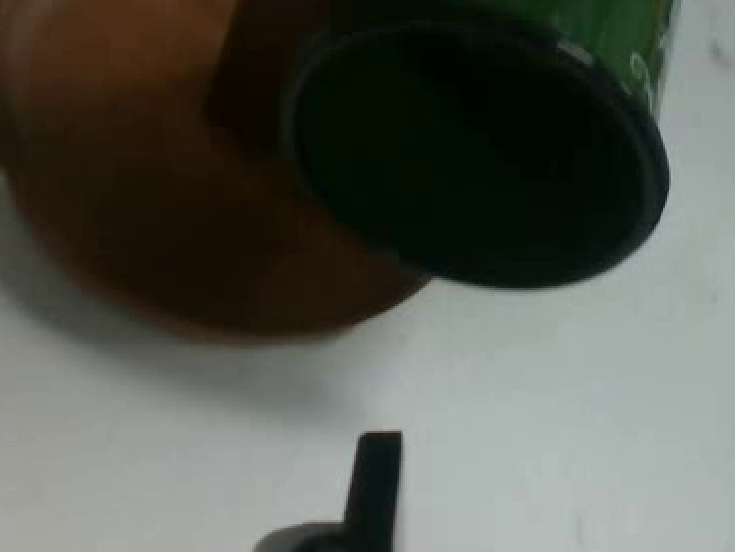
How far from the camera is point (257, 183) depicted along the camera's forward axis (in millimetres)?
362

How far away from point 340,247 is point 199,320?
49 millimetres

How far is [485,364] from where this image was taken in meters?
0.377

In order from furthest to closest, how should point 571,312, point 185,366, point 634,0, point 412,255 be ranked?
1. point 571,312
2. point 185,366
3. point 412,255
4. point 634,0

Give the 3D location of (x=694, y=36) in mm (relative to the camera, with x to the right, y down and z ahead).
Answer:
(126, -93, 455)

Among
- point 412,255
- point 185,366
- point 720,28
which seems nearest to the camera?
point 412,255

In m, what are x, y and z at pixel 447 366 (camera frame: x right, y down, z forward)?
(0.025, 0.028, 0.373)

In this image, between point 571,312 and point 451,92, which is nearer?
point 451,92

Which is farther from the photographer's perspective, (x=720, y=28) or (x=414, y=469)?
(x=720, y=28)

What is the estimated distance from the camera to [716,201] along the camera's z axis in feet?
1.404

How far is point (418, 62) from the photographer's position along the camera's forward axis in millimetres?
337

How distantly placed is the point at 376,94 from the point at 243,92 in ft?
0.137

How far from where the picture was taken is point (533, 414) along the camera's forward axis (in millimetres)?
375

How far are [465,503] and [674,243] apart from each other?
4.97 inches

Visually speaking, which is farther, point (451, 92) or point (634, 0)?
point (451, 92)

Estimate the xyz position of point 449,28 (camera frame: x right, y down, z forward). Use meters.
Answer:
(0.018, -0.053, 0.256)

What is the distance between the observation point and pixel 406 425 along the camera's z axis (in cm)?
36.1

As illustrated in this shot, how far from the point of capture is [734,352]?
40.6cm

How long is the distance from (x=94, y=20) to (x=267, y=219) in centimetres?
7.9

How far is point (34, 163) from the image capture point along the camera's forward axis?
345 mm

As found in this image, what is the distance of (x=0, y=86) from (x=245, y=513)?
13.8 centimetres

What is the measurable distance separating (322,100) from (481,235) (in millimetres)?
55

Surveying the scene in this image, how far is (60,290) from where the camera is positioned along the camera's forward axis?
13.64 inches
